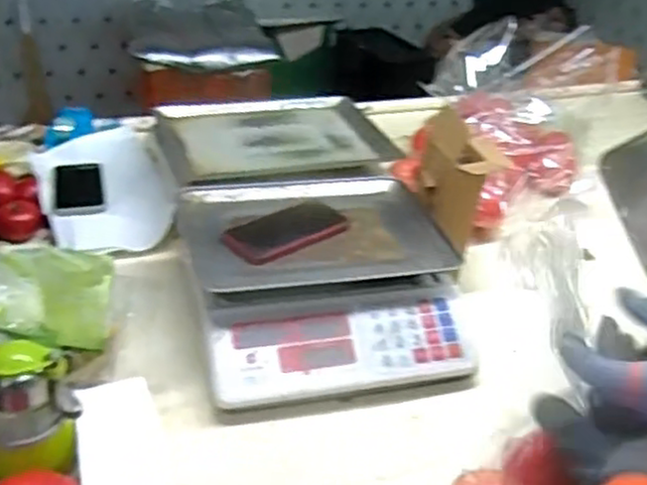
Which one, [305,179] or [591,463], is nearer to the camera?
[591,463]

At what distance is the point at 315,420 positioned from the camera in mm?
801

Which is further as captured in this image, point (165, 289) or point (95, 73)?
point (95, 73)

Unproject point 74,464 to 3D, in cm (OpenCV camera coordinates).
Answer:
(-23.2, 20.7, 66.9)

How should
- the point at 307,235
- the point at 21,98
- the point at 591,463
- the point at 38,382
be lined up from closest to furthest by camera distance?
1. the point at 591,463
2. the point at 38,382
3. the point at 307,235
4. the point at 21,98

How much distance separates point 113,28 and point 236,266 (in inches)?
82.22

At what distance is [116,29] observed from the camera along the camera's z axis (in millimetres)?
2642

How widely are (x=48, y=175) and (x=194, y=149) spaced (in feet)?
0.77

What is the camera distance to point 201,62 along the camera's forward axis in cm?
238.4

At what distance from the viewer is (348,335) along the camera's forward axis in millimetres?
813

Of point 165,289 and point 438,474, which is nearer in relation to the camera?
point 438,474

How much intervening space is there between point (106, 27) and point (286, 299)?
2.15m

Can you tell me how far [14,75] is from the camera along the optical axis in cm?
263.5

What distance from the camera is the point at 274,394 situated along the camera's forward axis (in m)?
0.77

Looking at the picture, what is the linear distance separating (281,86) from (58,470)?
2408 mm

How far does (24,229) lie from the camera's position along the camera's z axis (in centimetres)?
102.1

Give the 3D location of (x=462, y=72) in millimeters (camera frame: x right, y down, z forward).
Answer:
(233, -284, 1191)

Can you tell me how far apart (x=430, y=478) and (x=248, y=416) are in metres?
0.21

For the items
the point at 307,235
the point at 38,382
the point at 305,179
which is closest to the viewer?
the point at 38,382

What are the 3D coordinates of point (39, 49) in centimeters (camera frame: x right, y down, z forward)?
(-103.3, -70.4, 261.0)

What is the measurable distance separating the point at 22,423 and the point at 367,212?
19.02 inches

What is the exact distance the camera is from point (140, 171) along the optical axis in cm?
115.9

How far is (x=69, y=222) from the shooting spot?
1017mm
